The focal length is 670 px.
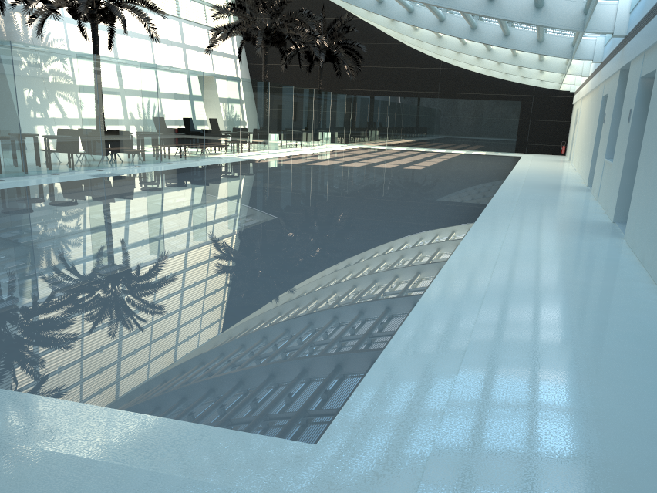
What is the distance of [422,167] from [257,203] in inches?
494

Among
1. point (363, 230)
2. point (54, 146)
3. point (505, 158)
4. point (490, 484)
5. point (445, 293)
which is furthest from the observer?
point (505, 158)

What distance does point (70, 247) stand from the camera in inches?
307

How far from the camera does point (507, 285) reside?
6645mm

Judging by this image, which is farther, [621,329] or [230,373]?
[621,329]

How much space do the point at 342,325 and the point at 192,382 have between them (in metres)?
1.58

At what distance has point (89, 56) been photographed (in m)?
17.0

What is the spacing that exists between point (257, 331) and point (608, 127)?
1256cm

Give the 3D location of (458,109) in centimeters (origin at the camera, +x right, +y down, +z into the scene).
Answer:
(702, -727, 3815)

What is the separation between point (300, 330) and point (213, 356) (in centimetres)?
84

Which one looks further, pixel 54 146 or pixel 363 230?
pixel 54 146

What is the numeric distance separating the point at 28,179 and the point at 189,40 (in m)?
23.1

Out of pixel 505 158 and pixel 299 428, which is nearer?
pixel 299 428

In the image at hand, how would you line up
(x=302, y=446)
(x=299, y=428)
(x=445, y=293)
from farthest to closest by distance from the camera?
(x=445, y=293) → (x=299, y=428) → (x=302, y=446)

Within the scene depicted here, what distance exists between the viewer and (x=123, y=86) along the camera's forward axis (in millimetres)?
18353

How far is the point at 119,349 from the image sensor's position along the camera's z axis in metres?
4.45

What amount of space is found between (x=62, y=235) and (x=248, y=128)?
18228 mm

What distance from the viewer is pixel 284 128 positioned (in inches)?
1178

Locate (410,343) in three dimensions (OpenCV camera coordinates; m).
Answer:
(0.59, 0.70, 4.82)

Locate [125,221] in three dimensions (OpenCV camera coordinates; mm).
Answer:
(-2891, -339, 9763)

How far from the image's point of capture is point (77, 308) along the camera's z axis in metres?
5.36

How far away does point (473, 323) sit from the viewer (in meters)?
5.33

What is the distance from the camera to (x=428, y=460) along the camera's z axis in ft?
9.84
